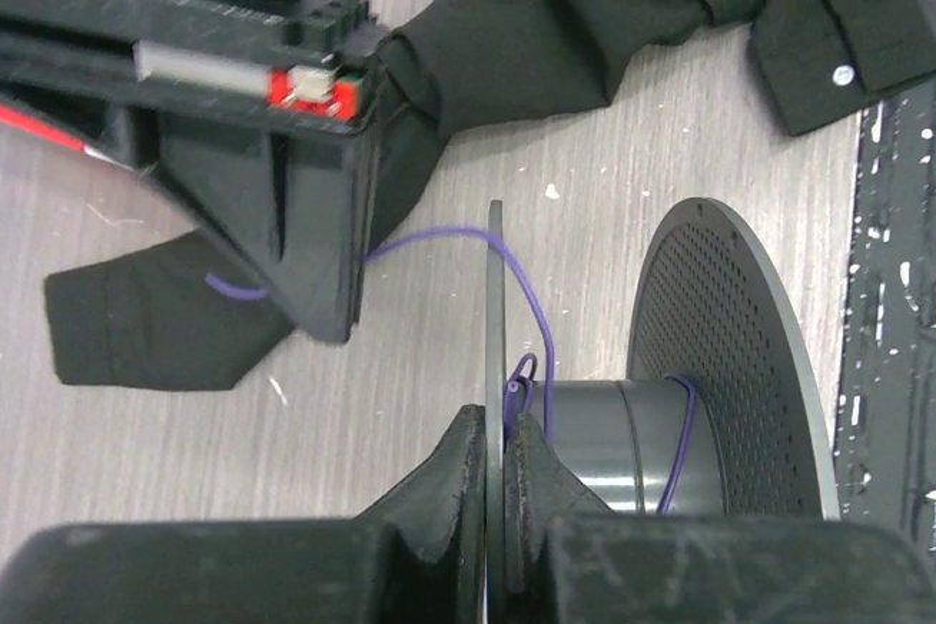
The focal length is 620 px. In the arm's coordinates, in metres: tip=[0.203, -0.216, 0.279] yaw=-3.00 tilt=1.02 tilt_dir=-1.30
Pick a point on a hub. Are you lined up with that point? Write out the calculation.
Hub: pixel (613, 447)
Going straight down, the gripper lands at: (584, 428)
Error right in the picture ≈ 0.027 m
Error up in the picture ≈ -0.007 m
Picture right, in the arm's axes = (cos(yaw), sin(yaw)) = (cos(-3.00), sin(-3.00)) = (-0.990, -0.141)
Picture up, in the arm's axes = (-sin(yaw), cos(yaw)) = (0.141, -0.990)
Move = error right × picture right + error up × picture up = 0.027 × (-0.990, -0.141) + (-0.007) × (0.141, -0.990) = (-0.028, 0.003) m
Goal = tip + move = (0.203, -0.216) + (-0.028, 0.003) = (0.175, -0.213) m
Length of the move = √((-0.028)² + 0.003²) = 0.028 m
Lined up (within 0.02 m)? 0.028 ≥ 0.02, so no
